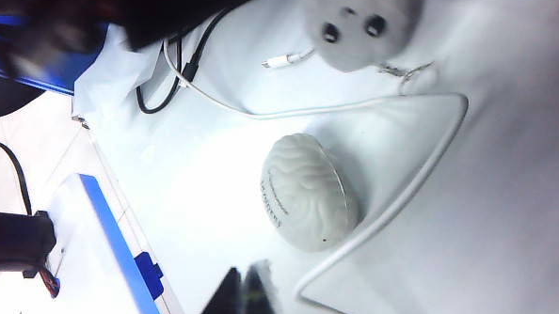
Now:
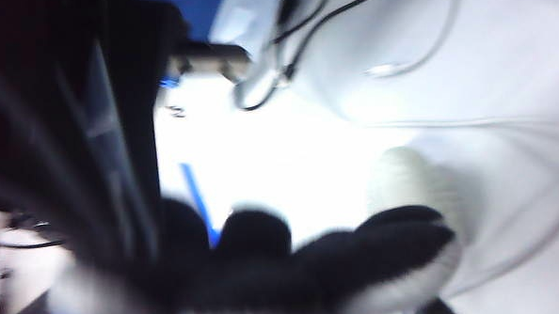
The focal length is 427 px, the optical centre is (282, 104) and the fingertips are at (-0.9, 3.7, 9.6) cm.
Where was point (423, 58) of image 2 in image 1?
[315, 47]
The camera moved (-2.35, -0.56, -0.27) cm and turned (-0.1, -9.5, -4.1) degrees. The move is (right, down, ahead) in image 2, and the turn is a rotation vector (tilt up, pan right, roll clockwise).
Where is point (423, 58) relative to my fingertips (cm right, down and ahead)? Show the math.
Match in image 1: (315, 47)
Lens distortion: small
Corrected for the turn = (315, 47) rotated by (0.1, 9.5, 4.1) degrees = (392, 50)
Parallax in x = 392 - 423 = -31 px
Pixels from centre = 392 - 282 = 110 px
Depth = (focal length * move right - pixels from centre * move ahead) / parallax = (427 * (-2.35) - 110 * (-0.27)) / (-31) = (-1003.45 - (-29.7)) / (-31) = -973.75 / (-31) = 31.4 cm
Right of the camera = (x - centre x) * depth / focal length = (423 - 282) * 31.4 / 427 = 10.4 cm
Down from the camera = (y - centre y) * depth / focal length = (58 - 104) * 31.4 / 427 = -3.4 cm
Offset = (right, down, depth) - fingertips = (10.4, -3.4, 31.4) - (-0.9, 3.7, 9.6) = (11.3, -7.1, 21.8) cm
If I closed now, would that point be between the fingertips? no
